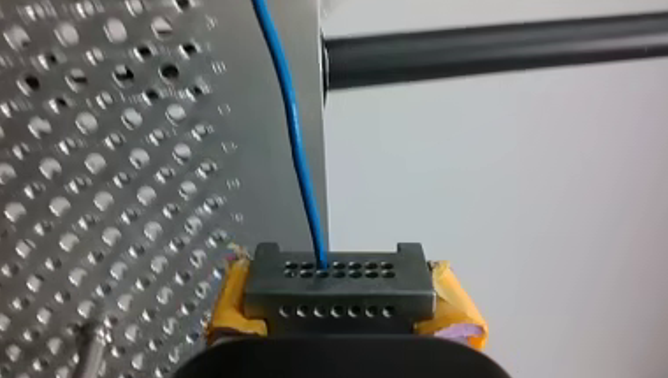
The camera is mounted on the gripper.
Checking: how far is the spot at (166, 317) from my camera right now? It's roughly 0.292 m from the lens.
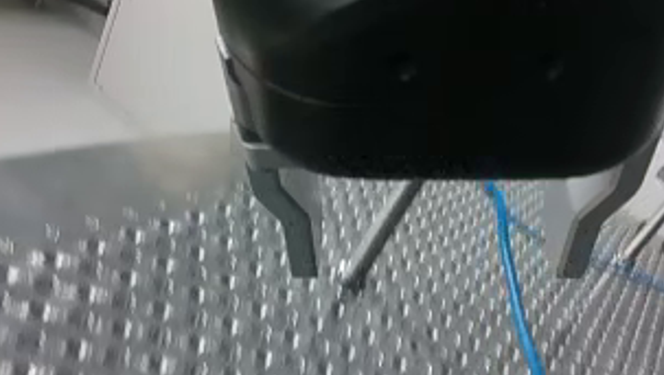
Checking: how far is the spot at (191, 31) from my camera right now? It's roughly 1.595 m from the lens.
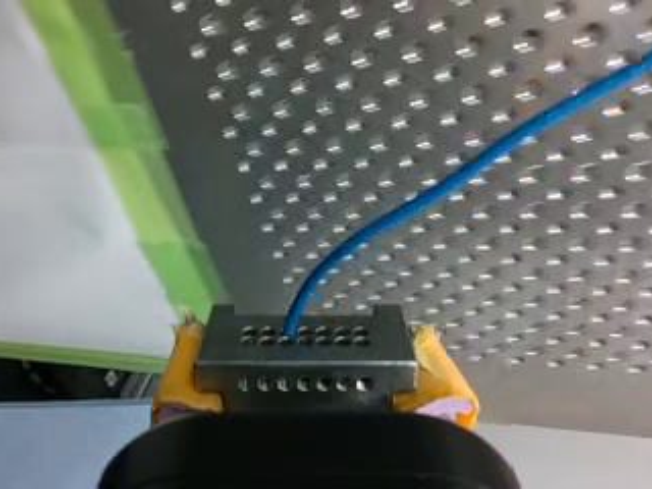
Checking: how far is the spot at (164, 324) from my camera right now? It's roughly 0.423 m from the lens.
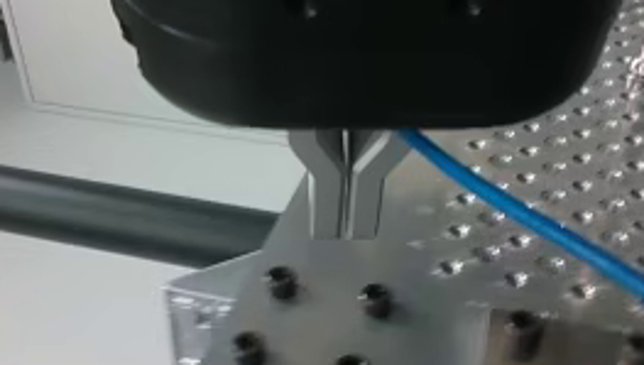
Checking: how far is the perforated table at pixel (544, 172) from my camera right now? It's roughly 0.290 m from the lens.
